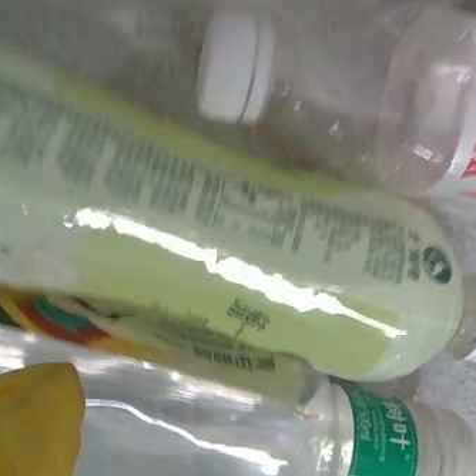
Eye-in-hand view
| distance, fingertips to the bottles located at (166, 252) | 7 cm. |
